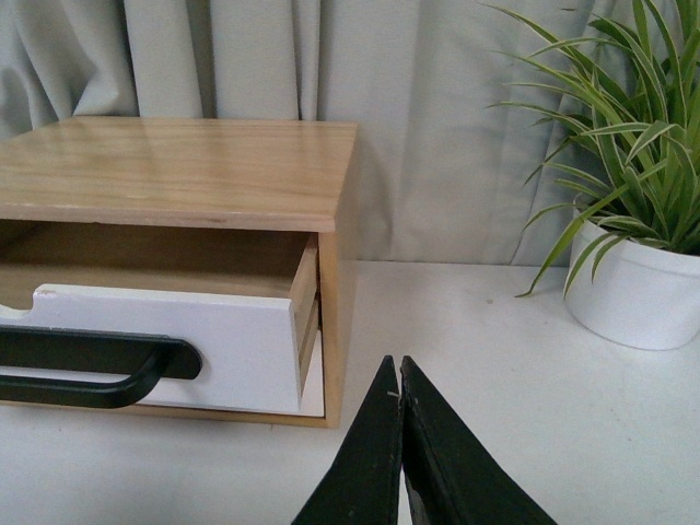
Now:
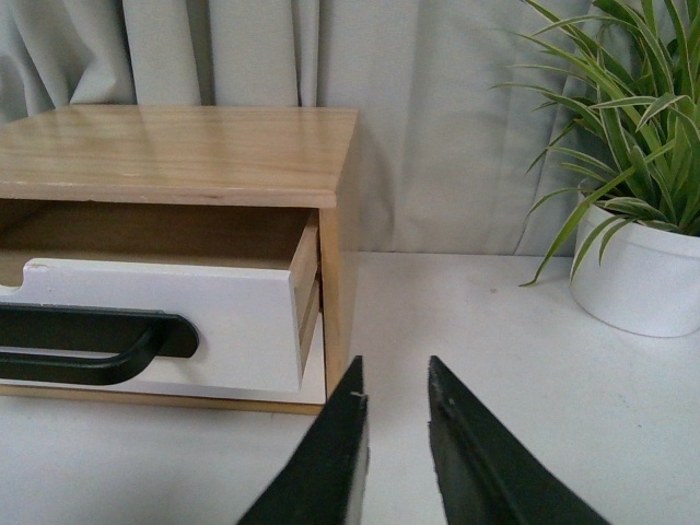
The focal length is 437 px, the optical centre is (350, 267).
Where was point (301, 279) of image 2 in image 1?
[300, 303]
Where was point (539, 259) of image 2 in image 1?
[535, 270]
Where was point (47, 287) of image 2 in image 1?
[56, 311]
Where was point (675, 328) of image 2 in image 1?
[666, 342]
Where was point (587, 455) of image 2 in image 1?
[578, 468]
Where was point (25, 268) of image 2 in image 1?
[35, 294]
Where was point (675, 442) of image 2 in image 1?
[663, 456]
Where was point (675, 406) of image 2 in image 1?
[664, 420]
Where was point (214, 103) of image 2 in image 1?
[216, 115]
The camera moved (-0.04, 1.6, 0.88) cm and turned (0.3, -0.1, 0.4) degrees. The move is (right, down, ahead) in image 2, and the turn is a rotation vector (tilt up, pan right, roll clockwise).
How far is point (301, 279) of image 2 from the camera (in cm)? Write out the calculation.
In image 1: (300, 303)
Lens distortion: small
With the camera's turn undone = (300, 303) rotated by (-0.3, 0.1, -0.4) degrees = (301, 306)
Parallax in y = 306 − 279 = 27 px
Pixels from centre = 306 − 267 = 39 px
Depth = (focal length × move down − pixels from centre × move ahead) / parallax = (437 × 1.6 − 39 × 0.88) / 27 = (699.2 − 34.32) / 27 = 664.88 / 27 = 24.6 cm
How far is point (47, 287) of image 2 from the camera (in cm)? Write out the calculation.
In image 1: (56, 311)
Lens distortion: small
With the camera's turn undone = (56, 311) rotated by (-0.3, 0.1, -0.4) degrees = (57, 315)
Parallax in y = 315 − 287 = 28 px
Pixels from centre = 315 − 267 = 48 px
Depth = (focal length × move down − pixels from centre × move ahead) / parallax = (437 × 1.6 − 48 × 0.88) / 28 = (699.2 − 42.24) / 28 = 656.96 / 28 = 23.5 cm
